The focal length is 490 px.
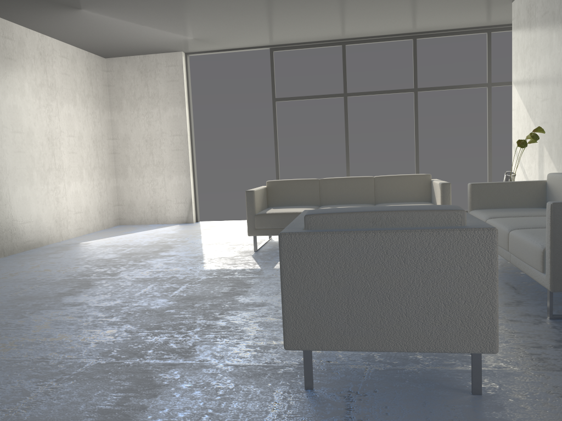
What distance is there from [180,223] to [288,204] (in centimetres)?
263

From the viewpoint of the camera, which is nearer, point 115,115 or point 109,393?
point 109,393

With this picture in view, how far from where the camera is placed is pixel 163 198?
23.9ft

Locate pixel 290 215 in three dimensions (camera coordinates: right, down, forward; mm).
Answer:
(85, 49, 4569)

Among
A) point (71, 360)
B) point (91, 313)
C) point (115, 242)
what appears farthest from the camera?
point (115, 242)

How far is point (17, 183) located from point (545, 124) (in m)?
5.43

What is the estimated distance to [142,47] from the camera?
666 cm

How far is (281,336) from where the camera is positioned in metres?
2.37

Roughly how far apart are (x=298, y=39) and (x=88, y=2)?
2845mm

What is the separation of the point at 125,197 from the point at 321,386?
6164 mm

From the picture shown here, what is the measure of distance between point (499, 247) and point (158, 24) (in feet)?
14.6

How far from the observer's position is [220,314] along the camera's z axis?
276 cm

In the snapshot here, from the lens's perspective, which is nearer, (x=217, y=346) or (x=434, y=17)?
(x=217, y=346)

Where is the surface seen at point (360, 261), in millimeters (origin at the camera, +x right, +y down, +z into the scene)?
(278, 180, 1706)

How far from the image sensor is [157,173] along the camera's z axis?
727 centimetres

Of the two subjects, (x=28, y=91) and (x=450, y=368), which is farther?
(x=28, y=91)

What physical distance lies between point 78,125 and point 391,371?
19.0 ft

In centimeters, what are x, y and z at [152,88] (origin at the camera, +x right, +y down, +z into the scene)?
(-189, -179, 714)

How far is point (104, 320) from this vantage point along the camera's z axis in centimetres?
275

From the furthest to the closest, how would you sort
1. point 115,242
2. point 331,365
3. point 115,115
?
point 115,115 > point 115,242 > point 331,365

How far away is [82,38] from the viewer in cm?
605

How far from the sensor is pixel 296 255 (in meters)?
1.74

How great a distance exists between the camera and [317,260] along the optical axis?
173 centimetres
